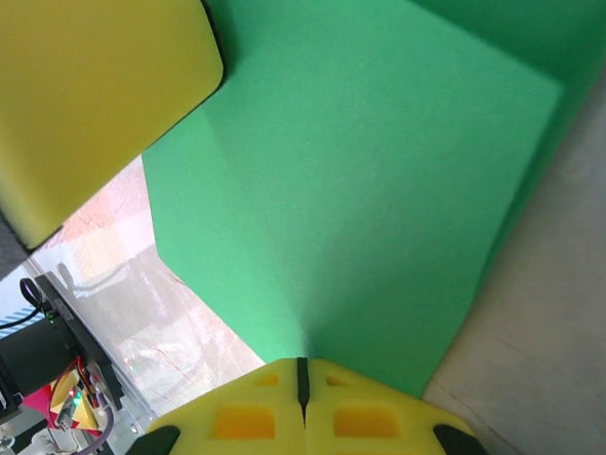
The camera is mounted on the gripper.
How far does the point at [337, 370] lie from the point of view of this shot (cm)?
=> I'd say 8.2 centimetres.
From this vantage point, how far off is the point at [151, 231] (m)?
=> Roughly 0.137 metres from the viewpoint.
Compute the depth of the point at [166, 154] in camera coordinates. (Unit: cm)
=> Roughly 10.3 centimetres from the viewpoint.
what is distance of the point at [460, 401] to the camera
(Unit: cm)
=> It's 6.4 centimetres away.
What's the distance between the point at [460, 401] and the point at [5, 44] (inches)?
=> The distance is about 3.0 inches.
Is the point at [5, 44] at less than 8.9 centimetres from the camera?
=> Yes
